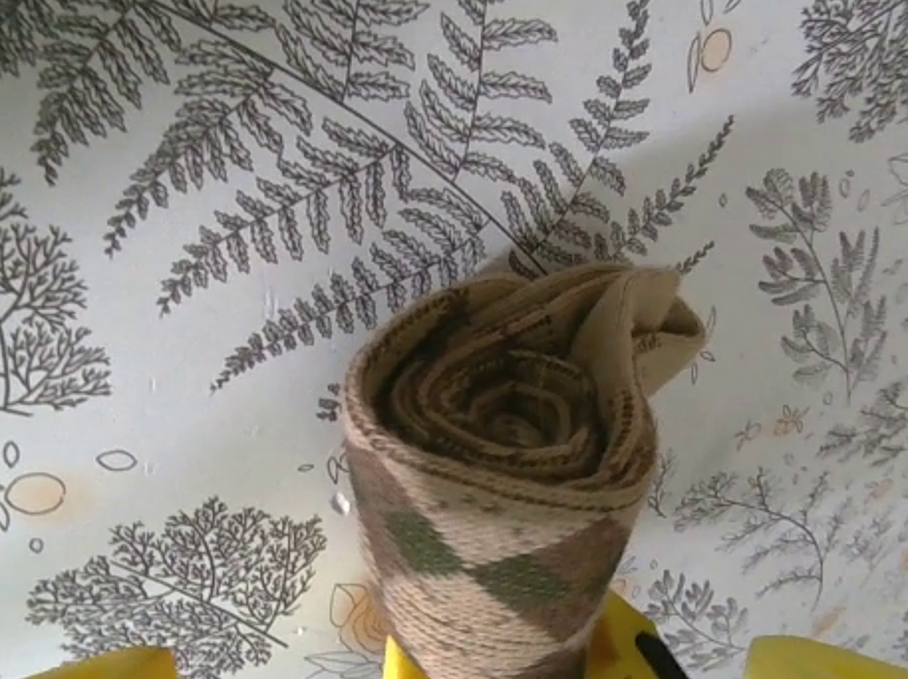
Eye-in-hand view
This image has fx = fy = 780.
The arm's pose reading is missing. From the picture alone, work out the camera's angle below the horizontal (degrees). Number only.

47

